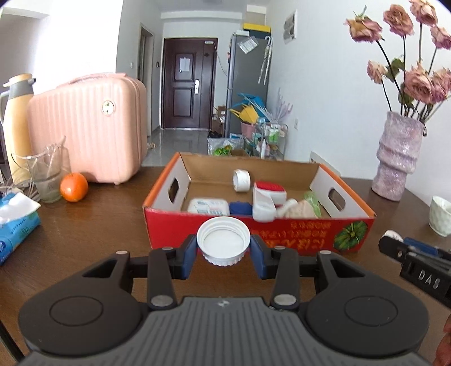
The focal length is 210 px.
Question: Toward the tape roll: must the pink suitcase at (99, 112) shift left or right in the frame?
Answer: Right.

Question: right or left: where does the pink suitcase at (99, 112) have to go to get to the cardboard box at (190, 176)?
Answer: Right.

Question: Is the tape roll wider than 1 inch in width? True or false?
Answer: True.

